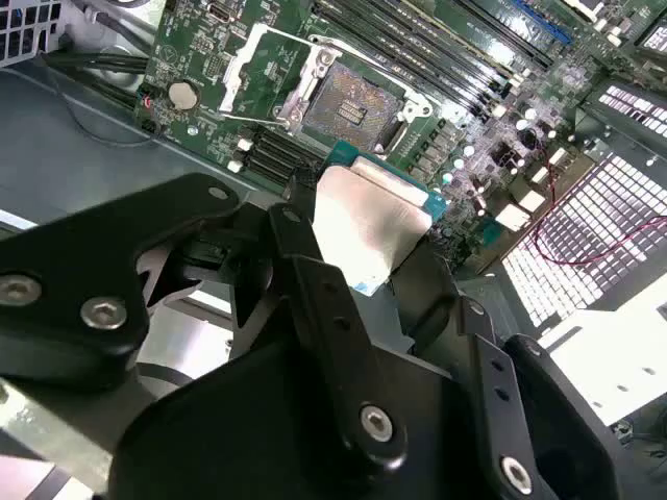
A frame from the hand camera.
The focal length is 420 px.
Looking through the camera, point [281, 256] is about 92 mm away.
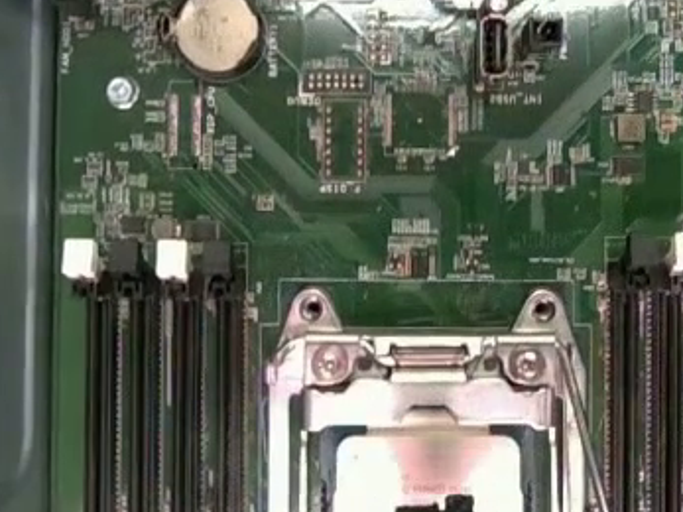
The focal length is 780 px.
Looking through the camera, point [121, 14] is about 192 mm away.
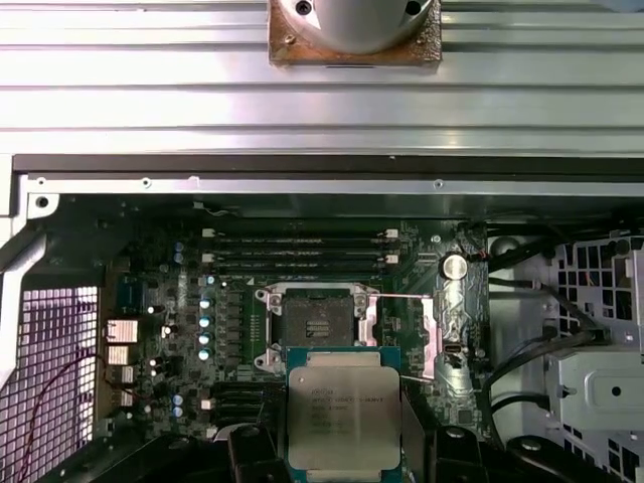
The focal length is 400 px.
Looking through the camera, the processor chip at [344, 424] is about 150 mm away.
